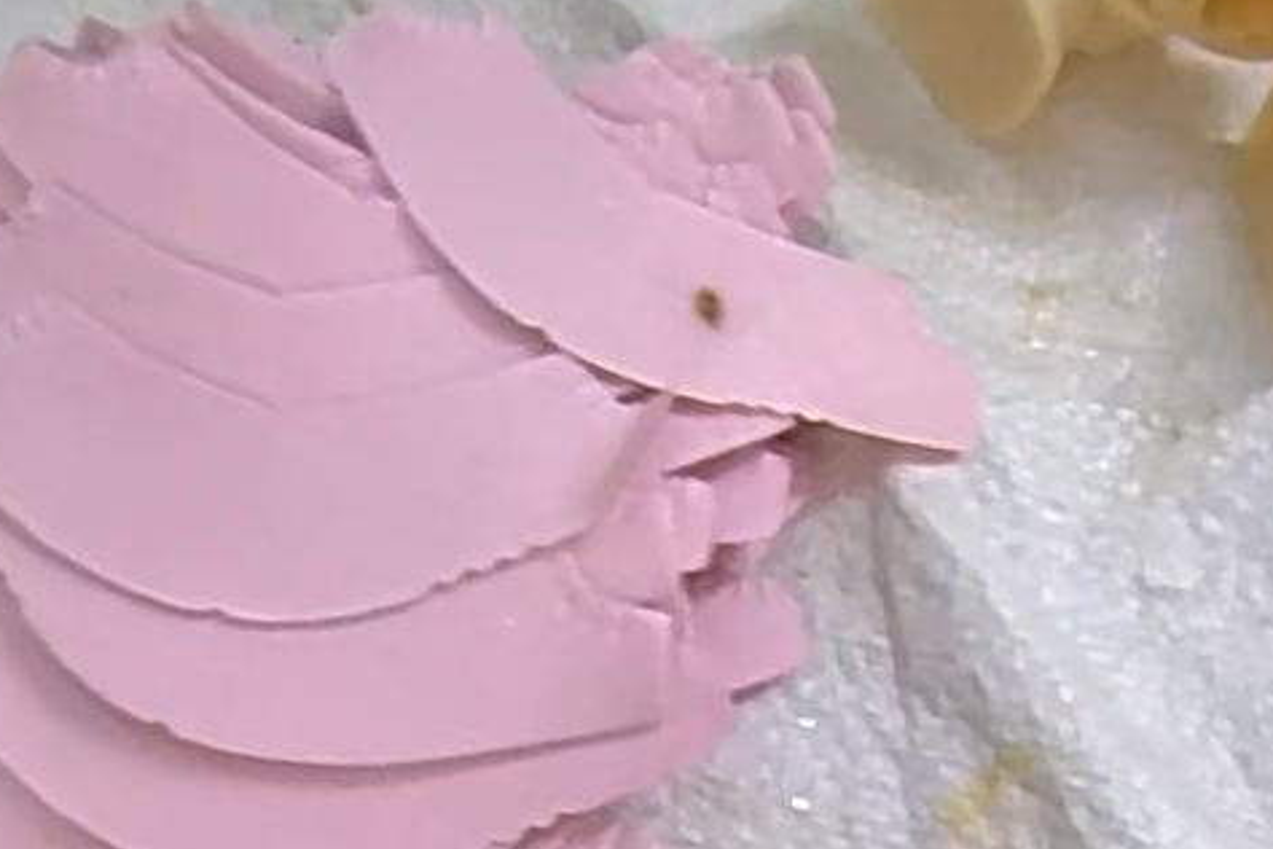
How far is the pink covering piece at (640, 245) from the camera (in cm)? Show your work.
Edges: (332, 40), (964, 450)
Actual size ≈ 11.3 cm
Size in the image = √((964 − 332)² + (450 − 40)²) = 753 px
Focal length ≈ 1690 px
Depth = focal length × actual size ÷ size in the image = 1690 × 11.3 ÷ 753 = 25.4 cm
